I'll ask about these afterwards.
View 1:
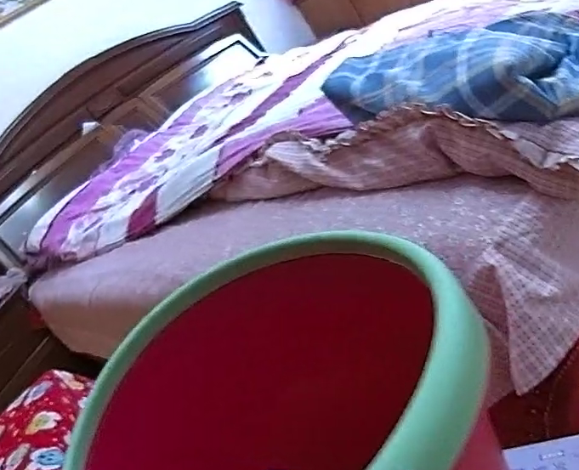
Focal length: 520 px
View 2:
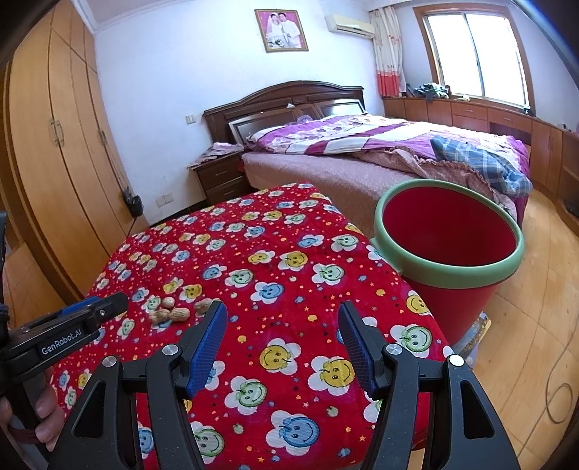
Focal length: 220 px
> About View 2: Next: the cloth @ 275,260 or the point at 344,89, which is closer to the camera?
cloth @ 275,260
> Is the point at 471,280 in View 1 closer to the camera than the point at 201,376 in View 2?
No
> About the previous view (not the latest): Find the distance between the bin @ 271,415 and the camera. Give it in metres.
0.35
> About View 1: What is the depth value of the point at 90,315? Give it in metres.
1.32
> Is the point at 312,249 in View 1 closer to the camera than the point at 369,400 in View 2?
No
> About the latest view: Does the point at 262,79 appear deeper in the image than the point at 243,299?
Yes
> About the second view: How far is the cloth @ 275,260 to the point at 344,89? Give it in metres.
2.96
